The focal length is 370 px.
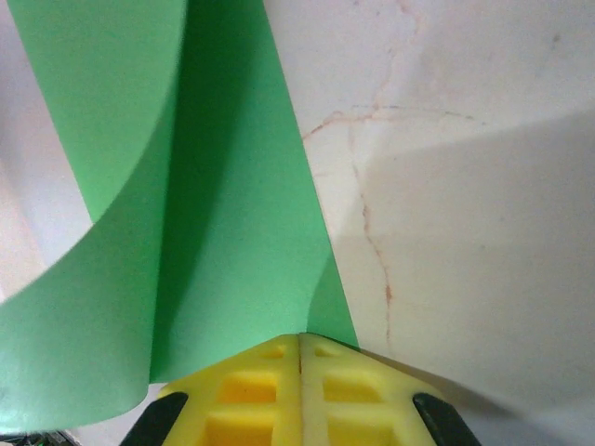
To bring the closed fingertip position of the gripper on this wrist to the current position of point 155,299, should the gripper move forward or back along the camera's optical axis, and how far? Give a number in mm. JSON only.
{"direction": "forward", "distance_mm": 19}

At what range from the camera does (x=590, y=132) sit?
46mm

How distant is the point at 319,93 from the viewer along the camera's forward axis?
0.219 feet

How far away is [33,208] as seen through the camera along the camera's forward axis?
0.185m

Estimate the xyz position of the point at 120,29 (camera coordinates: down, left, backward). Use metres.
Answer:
(-0.050, 0.045, -0.094)

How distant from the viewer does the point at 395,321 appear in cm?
7.4

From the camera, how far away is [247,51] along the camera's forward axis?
0.072m

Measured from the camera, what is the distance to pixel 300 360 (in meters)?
0.076

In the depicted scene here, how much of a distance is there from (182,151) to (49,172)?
0.100 meters

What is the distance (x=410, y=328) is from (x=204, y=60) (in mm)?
70

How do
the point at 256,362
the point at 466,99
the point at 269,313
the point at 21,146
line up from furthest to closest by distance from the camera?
the point at 21,146 > the point at 269,313 > the point at 256,362 > the point at 466,99

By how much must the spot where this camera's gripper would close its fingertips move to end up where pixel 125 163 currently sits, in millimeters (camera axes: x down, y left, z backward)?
(-53, 56, -23)

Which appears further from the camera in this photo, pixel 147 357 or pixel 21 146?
pixel 21 146

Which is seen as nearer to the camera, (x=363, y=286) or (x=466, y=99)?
(x=466, y=99)

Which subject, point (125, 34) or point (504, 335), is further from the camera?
point (125, 34)

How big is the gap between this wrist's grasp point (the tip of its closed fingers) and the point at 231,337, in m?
0.025

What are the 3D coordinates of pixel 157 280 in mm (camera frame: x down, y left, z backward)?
(17, 42, -111)

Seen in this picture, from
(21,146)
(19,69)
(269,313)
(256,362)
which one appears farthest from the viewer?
(21,146)

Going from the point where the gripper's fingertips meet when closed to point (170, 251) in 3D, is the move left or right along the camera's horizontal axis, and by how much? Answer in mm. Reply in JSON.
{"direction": "left", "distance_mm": 40}

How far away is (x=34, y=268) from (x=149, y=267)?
170 mm

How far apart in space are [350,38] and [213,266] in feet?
0.220

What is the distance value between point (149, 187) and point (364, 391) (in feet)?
0.224

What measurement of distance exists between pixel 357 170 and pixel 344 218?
1.0 cm

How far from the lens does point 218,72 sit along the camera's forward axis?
7.7 centimetres

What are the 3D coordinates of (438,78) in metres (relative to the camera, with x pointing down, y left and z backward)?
(-0.022, -0.021, -0.054)

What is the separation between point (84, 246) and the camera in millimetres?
80

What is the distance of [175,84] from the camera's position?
0.086 m
